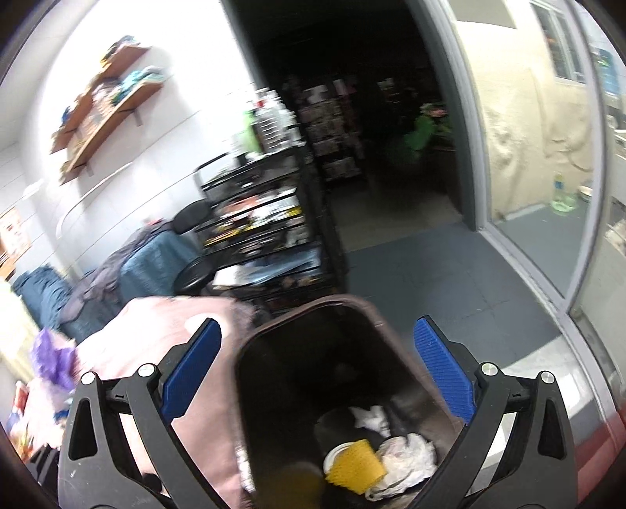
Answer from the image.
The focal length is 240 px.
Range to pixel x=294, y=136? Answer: 71.7 cm
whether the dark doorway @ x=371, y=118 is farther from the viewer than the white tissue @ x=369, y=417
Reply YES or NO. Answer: YES
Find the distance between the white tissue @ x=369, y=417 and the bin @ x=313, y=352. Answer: 21.5 cm
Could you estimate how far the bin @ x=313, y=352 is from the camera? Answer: 36.0 cm
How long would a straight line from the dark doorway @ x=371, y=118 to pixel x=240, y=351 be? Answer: 320.0 cm
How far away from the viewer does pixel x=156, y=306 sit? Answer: 36.4 cm
